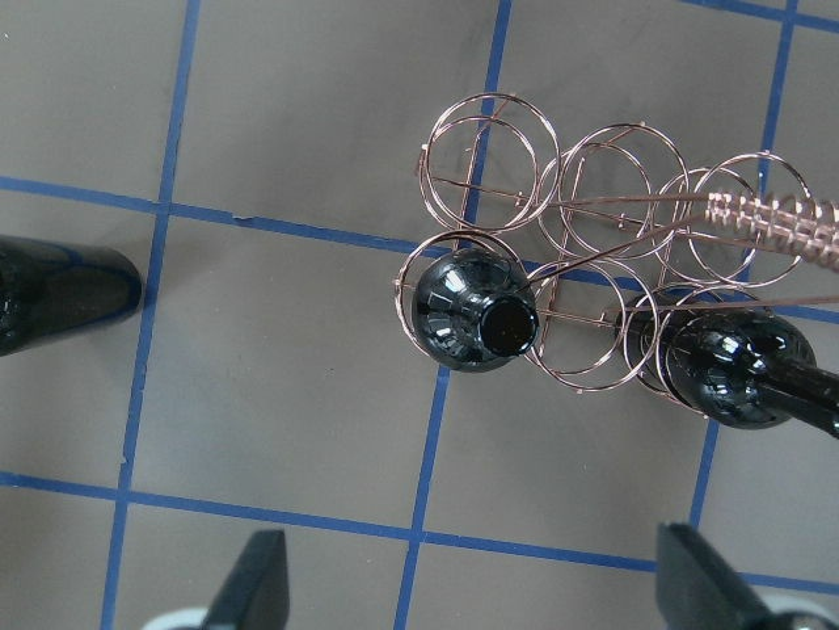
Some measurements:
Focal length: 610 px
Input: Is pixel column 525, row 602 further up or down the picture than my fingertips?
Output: In the picture, pixel column 525, row 602 appears further down.
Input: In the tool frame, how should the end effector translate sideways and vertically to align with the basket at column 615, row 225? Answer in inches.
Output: You'd move 6 inches right and 4 inches up.
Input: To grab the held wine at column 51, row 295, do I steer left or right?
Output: Left.
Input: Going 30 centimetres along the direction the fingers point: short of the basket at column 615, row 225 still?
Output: yes
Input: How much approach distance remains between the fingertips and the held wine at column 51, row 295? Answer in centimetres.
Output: Around 20 centimetres forward.
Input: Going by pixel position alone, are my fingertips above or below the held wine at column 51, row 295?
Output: The fingertips appear below the held wine at column 51, row 295 in the camera image.
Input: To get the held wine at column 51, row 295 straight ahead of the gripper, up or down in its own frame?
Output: You'd move up.
